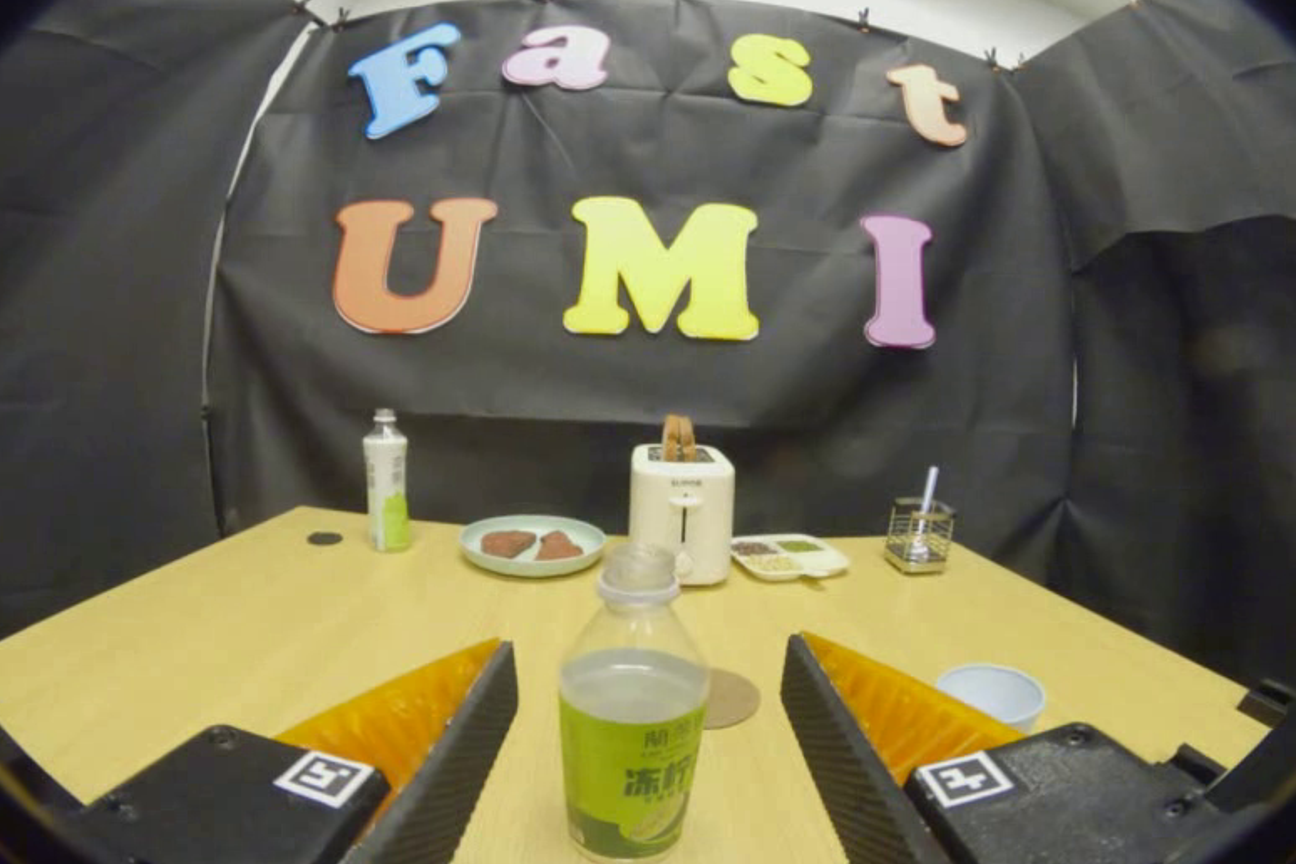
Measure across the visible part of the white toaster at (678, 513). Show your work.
True span ≈ 11.9 cm
Opposite edges: (631, 512), (733, 516)
Apparent span = √((733 - 631)² + (516 - 512)²) = 102 px
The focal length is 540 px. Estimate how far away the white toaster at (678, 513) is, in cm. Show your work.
Depth = focal length · true span / apparent span = 540 · 11.9 / 102 = 63.0 cm
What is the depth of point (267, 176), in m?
0.750
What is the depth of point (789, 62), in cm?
86.9
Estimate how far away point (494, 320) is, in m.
0.868
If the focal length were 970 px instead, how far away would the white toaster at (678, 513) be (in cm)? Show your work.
Depth = focal length · true span / apparent span = 970 · 11.9 / 102 = 113.2 cm
